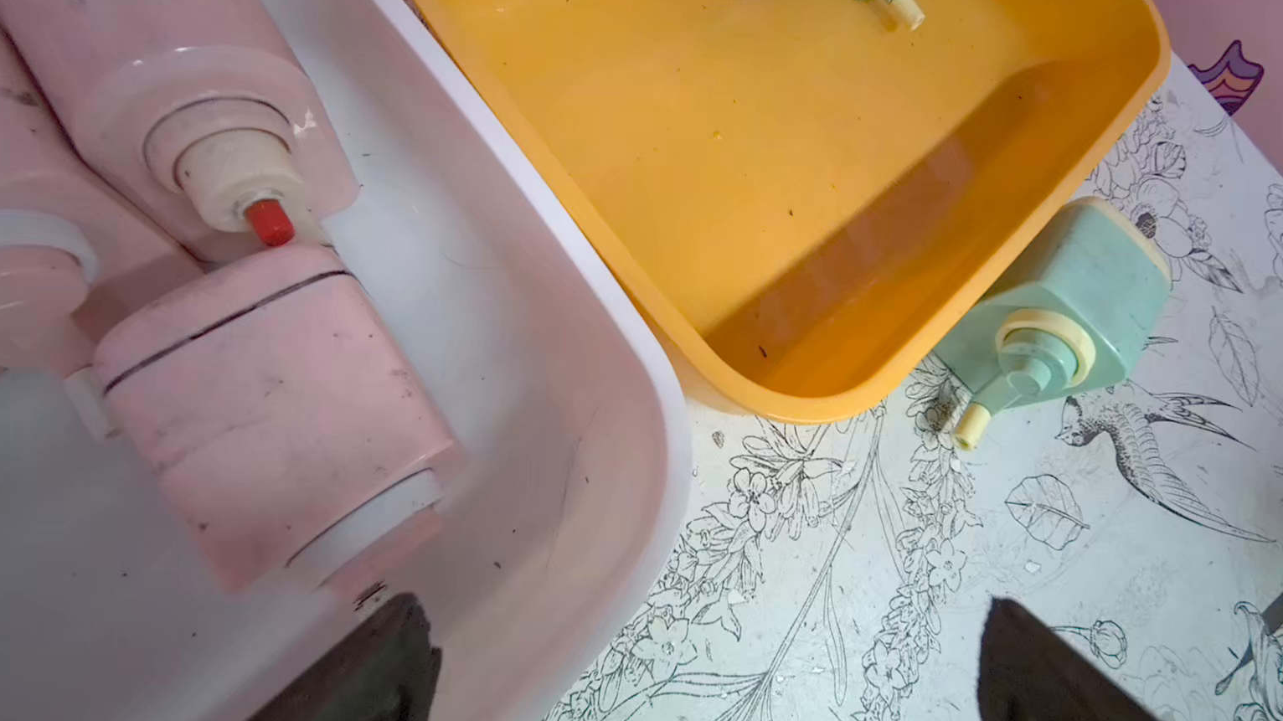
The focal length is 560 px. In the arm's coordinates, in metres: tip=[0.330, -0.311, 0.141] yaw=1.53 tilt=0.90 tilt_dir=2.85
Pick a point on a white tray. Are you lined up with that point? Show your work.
White tray: at (100, 666)
Where the gripper would land if lowered straight down: (642, 603)
Error right in the image ≈ -0.142 m
Error up in the image ≈ -0.018 m
Image right, in the arm's axes = (cos(yaw), sin(yaw)) = (cos(1.53), sin(1.53)) = (0.041, 0.999)
Image up, in the arm's axes = (-sin(yaw), cos(yaw)) = (-0.999, 0.041)
Move = error right · image right + error up · image up = -0.142 · (0.041, 0.999) + (-0.018) · (-0.999, 0.041) = (0.012, -0.143) m
Goal = tip + move = (0.330, -0.311) + (0.012, -0.143) = (0.342, -0.454) m
Distance to move = √(0.012² + (-0.143)²) = 0.144 m
Lined up (within 0.02 m)? 0.144 ≥ 0.02, so no
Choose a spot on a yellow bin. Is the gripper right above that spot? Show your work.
Yellow bin: at (803, 167)
Where the gripper would land if lowered straight down: (642, 603)
Error right in the image ≈ 0.088 m
Error up in the image ≈ 0.185 m
Image right, in the arm's axes = (cos(yaw), sin(yaw)) = (cos(1.53), sin(1.53)) = (0.041, 0.999)
Image up, in the arm's axes = (-sin(yaw), cos(yaw)) = (-0.999, 0.041)
Move = error right · image right + error up · image up = 0.088 · (0.041, 0.999) + 0.185 · (-0.999, 0.041) = (-0.181, 0.095) m
Goal = tip + move = (0.330, -0.311) + (-0.181, 0.095) = (0.149, -0.216) m
Distance to move = √((-0.181)² + 0.095²) = 0.204 m
Lined up (within 0.02 m)? 0.204 ≥ 0.02, so no
